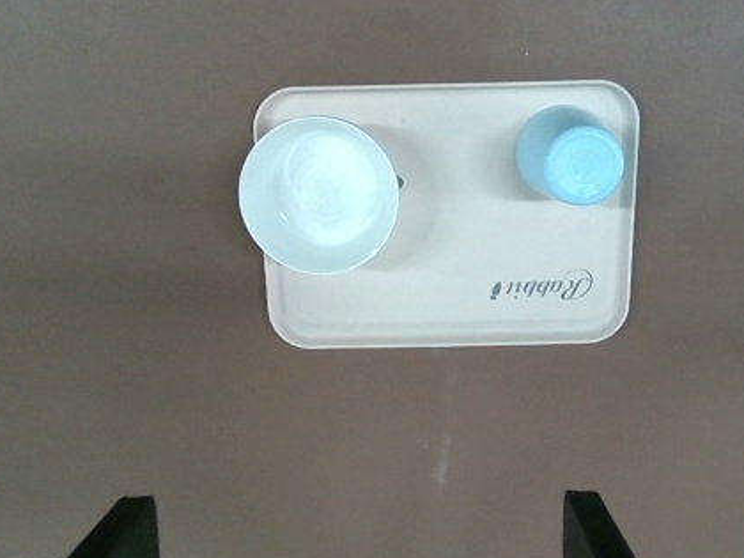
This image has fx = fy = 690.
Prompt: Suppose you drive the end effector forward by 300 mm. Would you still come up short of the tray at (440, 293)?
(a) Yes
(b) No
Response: (a) Yes

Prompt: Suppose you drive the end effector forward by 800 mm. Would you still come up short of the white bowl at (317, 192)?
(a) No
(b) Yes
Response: (a) No

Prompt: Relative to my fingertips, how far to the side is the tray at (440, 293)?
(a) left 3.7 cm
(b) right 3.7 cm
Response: (b) right 3.7 cm

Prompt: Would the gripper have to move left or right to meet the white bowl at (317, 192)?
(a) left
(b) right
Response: (a) left

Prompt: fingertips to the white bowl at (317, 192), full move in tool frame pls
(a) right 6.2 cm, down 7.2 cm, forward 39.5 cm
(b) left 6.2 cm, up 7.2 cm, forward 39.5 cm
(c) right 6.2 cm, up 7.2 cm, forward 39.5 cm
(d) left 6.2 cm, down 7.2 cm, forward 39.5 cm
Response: (b) left 6.2 cm, up 7.2 cm, forward 39.5 cm

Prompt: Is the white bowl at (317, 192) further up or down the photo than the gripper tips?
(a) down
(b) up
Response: (b) up

